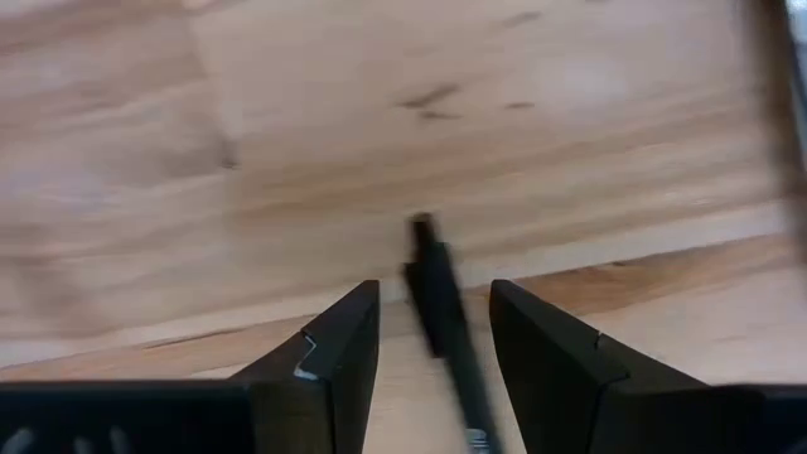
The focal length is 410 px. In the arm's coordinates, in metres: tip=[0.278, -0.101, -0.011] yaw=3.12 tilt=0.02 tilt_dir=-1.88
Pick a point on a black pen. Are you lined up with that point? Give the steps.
Black pen: pixel (444, 331)
Going straight down, the gripper lands at: (443, 301)
Gap right in the image ≈ 0.000 m
Gap up in the image ≈ -0.008 m
Image right, in the arm's axes = (cos(yaw), sin(yaw)) = (cos(3.12), sin(3.12)) = (-1.000, 0.022)
Image up, in the arm's axes = (-sin(yaw), cos(yaw)) = (-0.022, -1.000)
Move = gap right · image right + gap up · image up = 0.000 · (-1.000, 0.022) + (-0.008) · (-0.022, -1.000) = (0.000, 0.008) m
Target = tip + move = (0.278, -0.101) + (0.000, 0.008) = (0.278, -0.093) m
Distance to move = √(0.000² + 0.008²) = 0.008 m
Lined up (within 0.02 m)? 0.008 < 0.02, so yes
